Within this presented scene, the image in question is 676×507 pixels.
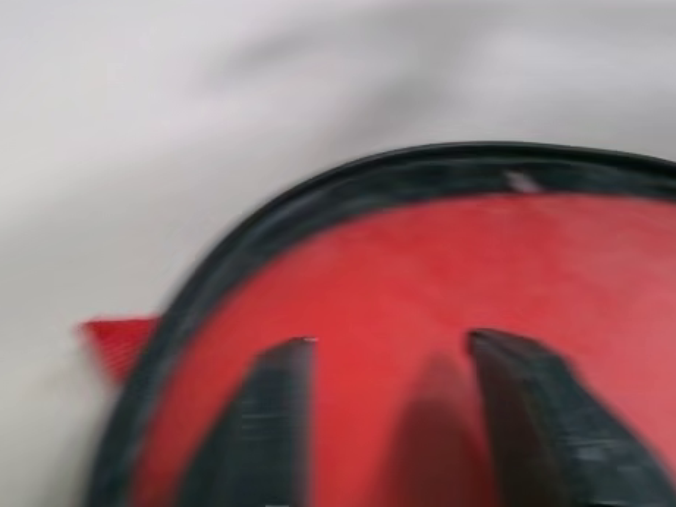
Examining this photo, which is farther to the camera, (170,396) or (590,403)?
(170,396)

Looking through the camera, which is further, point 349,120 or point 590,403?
point 349,120

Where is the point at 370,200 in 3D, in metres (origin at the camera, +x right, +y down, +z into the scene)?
(0.008, -0.013, 0.140)

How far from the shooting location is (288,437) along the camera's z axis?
6.9 centimetres

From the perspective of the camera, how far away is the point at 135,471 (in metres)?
0.092

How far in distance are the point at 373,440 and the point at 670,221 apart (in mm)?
92

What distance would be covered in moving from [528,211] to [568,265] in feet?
0.064

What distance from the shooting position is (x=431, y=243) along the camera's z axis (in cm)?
13.1

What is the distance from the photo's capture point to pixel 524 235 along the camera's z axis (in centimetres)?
13.3

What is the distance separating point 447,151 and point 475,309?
56 millimetres

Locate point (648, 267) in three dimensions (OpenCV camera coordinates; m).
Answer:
(0.067, 0.003, 0.124)

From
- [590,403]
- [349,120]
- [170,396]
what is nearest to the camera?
[590,403]

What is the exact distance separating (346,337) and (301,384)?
0.109 feet

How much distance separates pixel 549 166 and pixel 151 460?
0.121 metres

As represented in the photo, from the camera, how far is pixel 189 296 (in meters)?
0.119

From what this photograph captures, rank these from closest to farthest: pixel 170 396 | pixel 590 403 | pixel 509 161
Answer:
pixel 590 403
pixel 170 396
pixel 509 161

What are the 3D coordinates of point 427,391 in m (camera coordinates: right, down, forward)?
(0.017, 0.026, 0.106)

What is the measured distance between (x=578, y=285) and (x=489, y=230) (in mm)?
23

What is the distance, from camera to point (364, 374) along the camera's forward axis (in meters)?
0.109

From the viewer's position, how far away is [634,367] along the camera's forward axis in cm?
10.7

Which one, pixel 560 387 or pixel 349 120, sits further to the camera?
pixel 349 120

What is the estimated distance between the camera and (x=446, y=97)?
0.735 feet

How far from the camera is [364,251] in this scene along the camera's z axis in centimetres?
12.9
